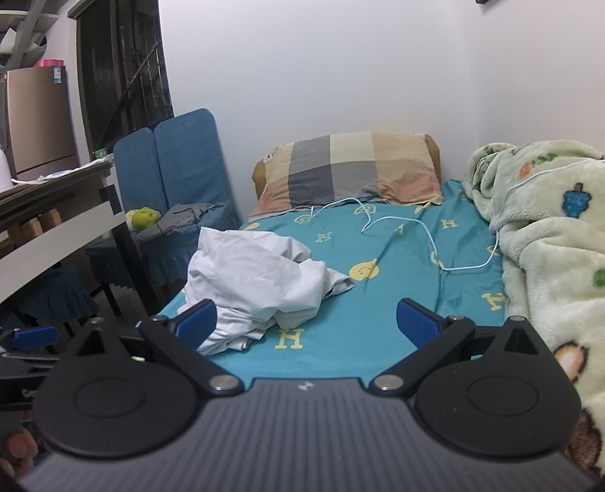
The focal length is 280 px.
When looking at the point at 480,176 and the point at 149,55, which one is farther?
the point at 149,55

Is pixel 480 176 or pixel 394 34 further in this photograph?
pixel 394 34

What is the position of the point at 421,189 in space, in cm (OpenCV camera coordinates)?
(40.0, -16.0, 92.5)

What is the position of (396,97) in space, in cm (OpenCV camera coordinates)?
(41.6, -64.4, 115.5)

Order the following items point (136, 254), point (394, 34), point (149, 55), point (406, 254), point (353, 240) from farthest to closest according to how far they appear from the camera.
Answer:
point (149, 55) > point (394, 34) > point (136, 254) > point (353, 240) > point (406, 254)

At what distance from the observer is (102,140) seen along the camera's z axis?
1525 mm

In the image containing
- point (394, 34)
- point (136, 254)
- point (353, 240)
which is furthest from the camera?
point (394, 34)

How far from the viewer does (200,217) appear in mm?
1151

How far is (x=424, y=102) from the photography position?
1.14m

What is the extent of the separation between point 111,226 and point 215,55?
1028mm

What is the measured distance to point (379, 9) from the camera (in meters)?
1.00

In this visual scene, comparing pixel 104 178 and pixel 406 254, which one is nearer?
pixel 406 254

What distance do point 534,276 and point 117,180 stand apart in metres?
1.84

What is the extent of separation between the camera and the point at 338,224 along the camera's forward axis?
0.81 metres

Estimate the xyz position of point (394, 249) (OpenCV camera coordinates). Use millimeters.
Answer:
(198, 33, 620)

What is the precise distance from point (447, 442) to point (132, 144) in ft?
5.66

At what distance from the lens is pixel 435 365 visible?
0.200 feet

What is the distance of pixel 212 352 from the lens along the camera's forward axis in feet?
1.19

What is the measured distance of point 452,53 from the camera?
101.9 centimetres

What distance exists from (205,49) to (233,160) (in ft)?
2.13

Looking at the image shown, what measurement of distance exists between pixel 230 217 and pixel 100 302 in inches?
41.46

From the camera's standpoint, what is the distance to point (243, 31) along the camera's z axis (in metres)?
1.12

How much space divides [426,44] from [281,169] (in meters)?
0.94
